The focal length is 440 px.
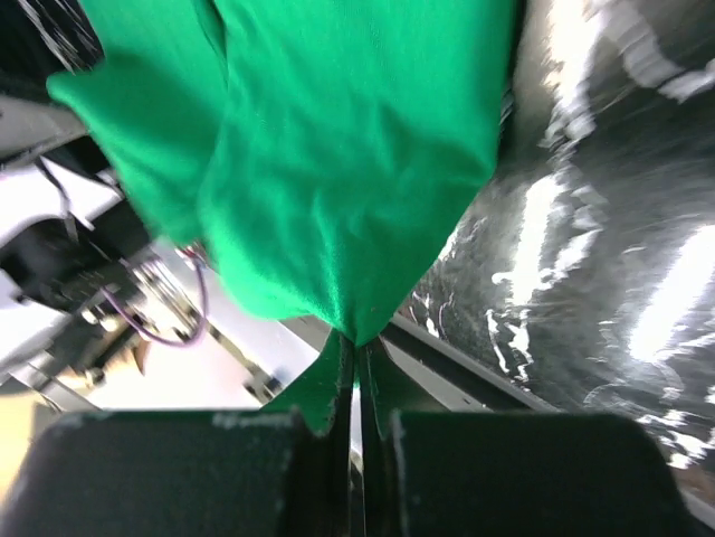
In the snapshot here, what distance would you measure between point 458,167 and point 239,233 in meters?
0.089

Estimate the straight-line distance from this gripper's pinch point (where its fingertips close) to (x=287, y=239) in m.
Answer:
0.042

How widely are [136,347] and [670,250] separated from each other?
5.818 ft

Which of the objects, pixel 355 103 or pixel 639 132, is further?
pixel 355 103

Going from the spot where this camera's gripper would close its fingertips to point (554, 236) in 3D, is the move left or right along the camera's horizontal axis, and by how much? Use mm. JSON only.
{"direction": "right", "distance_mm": 59}

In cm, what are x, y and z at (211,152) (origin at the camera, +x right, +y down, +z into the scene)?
(-6.9, -5.5, 20.1)

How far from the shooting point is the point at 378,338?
127 mm

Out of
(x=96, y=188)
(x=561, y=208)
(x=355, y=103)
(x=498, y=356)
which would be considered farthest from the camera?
(x=96, y=188)

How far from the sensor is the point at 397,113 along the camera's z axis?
0.133m

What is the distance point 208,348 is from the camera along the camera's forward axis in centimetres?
188.0

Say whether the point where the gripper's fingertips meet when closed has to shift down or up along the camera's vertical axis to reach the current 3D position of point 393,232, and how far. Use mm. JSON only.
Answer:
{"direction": "up", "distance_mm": 32}

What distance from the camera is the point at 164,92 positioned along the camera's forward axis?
20.3cm

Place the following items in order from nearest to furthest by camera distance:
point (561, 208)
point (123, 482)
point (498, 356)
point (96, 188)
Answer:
point (123, 482) < point (561, 208) < point (498, 356) < point (96, 188)

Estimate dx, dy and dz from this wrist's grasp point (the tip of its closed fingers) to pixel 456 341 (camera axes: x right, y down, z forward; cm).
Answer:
(4.9, 1.5, 7.0)

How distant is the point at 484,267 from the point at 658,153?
0.076m

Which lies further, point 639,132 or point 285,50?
point 285,50

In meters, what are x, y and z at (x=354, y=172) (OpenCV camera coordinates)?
(-0.003, -0.035, 0.151)

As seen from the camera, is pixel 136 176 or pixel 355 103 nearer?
pixel 355 103

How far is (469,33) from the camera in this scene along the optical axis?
3.98 inches

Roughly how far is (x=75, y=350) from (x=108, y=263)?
1089 millimetres

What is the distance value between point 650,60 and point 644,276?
5.7 centimetres

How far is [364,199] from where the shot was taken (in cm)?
14.6

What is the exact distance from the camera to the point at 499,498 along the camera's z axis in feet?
0.099

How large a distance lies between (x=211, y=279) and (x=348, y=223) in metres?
0.474

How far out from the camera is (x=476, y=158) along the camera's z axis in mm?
124

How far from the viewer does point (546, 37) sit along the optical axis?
3.66 inches

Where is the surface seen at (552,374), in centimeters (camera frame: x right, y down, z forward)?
(7.9, 4.2, 18.0)
